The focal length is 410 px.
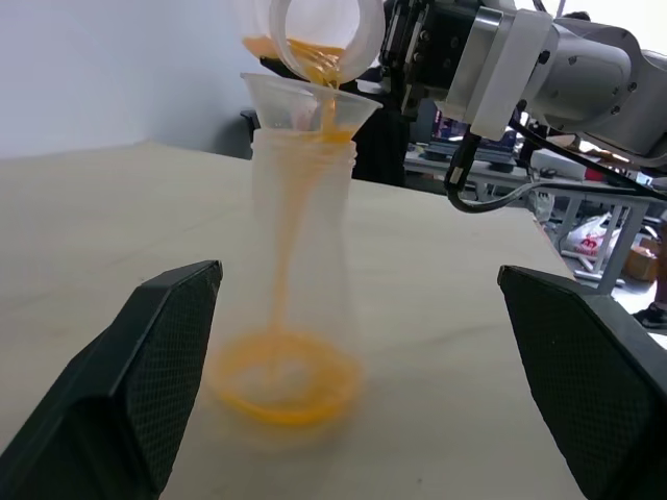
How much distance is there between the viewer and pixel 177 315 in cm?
7.4

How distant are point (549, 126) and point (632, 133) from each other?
0.04 m

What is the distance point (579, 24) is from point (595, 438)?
23.1 centimetres

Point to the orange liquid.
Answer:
[338,134]

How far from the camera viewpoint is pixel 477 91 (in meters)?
0.19

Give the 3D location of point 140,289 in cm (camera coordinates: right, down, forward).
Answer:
(-3.5, 0.7, 7.5)

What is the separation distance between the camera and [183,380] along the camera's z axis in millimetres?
75

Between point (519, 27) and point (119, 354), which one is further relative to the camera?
point (519, 27)

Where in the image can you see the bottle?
(299, 271)

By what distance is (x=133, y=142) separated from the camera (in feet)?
2.61

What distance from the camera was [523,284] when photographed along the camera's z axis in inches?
3.60

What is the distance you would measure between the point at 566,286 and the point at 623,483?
0.03 m

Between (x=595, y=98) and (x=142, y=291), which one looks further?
(x=595, y=98)

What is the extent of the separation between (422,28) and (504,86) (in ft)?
0.15

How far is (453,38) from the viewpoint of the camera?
7.28 inches

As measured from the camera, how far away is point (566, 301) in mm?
75

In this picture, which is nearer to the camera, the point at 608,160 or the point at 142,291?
the point at 142,291

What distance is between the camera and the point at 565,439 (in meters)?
0.07

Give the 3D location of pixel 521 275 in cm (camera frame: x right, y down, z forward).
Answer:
(4.3, 0.6, 9.3)
